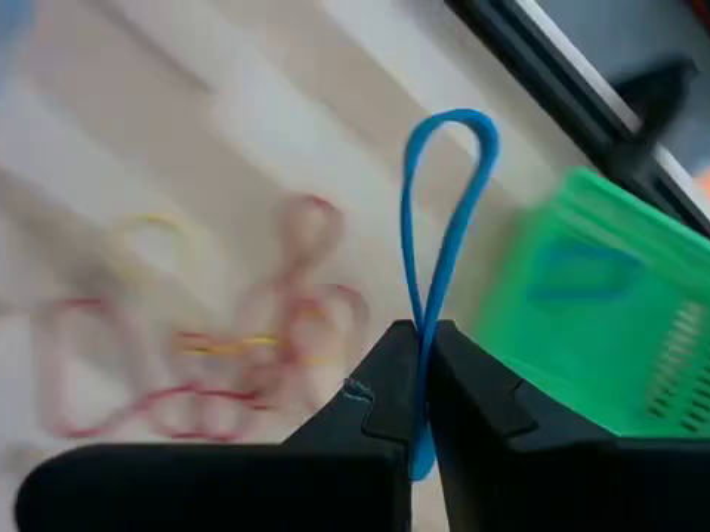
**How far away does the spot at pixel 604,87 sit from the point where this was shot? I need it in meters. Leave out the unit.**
0.271

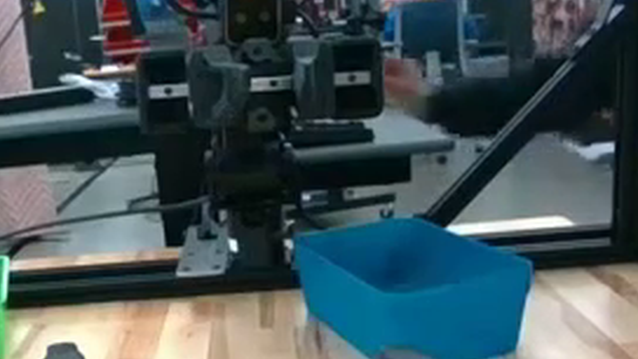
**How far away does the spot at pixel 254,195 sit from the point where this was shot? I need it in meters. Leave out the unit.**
0.747

